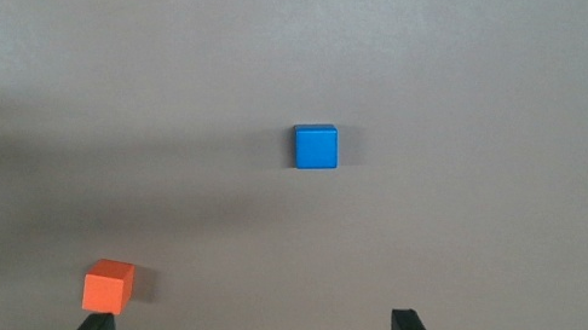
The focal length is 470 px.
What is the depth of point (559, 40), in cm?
59.0
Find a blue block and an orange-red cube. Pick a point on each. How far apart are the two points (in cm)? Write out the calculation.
Blue block: pixel (315, 139), depth ~ 56.5 cm
Orange-red cube: pixel (108, 284), depth ~ 59.7 cm
Difference across the image ~ 32.1 cm
Depth difference = 59.7 - 56.5 = 3.2 cm
Total distance = sqrt(difference across the image**2 + depth difference**2) = sqrt(32.1**2 + 3.2**2) = 32.3 cm
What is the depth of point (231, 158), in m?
0.616
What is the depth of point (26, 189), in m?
0.622
